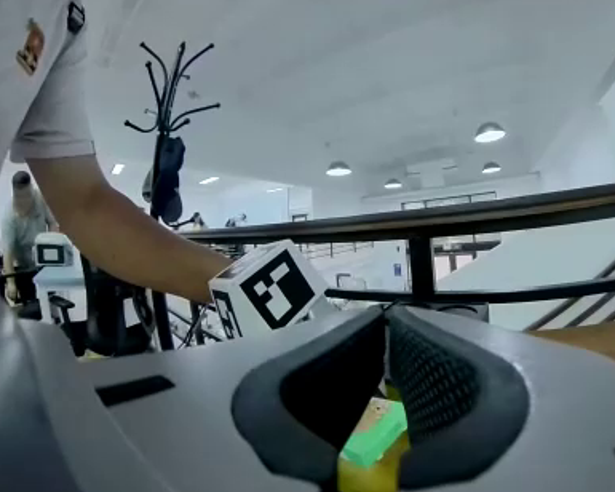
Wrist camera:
Is the surface at <272, 213> nearer to the point the photo was taken from than the surface at <302, 134>? Answer: No.
Give me the depth of the surface at <422, 13>. Answer in a sentence. Answer: The surface at <422, 13> sits about 202cm away.
what is distance of the surface at <596, 251> to the camera
Answer in a sentence. Answer: The camera is 120cm from the surface at <596, 251>.
At what distance from the camera does the surface at <384, 0> appear? Tell me briefly. Answer: 197cm, roughly.
Depth reading at the surface at <226, 155>? Answer in a sentence. Answer: It's 695cm away.
